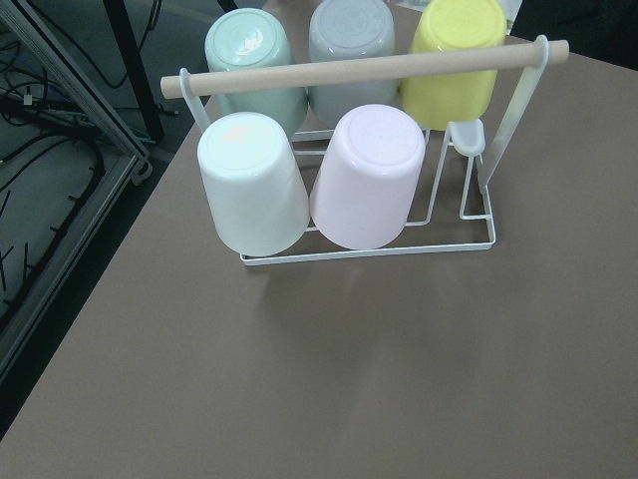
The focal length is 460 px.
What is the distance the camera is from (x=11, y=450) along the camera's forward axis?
389 millimetres

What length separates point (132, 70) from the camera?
1.265 meters

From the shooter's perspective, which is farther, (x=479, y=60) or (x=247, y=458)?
(x=247, y=458)

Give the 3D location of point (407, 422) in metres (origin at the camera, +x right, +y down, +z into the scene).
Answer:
(0.070, 0.145, 0.372)

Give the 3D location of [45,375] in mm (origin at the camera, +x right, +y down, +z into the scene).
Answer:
(-242, 118, 409)

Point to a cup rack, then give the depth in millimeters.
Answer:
(389, 69), 283 millimeters

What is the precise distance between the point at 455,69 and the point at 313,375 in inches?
10.17

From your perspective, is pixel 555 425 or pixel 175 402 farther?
pixel 175 402

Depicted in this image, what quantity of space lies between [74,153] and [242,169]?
1.301 m

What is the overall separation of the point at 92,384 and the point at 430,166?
367 mm

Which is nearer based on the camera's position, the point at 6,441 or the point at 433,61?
the point at 433,61

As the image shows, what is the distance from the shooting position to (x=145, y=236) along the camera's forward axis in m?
0.447

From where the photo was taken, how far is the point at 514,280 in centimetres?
40.4

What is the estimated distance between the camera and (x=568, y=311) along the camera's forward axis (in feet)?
1.281

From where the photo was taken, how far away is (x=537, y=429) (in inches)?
14.24

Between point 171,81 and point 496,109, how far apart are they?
1.066 ft

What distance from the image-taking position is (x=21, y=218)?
131.3cm

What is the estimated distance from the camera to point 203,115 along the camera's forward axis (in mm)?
319
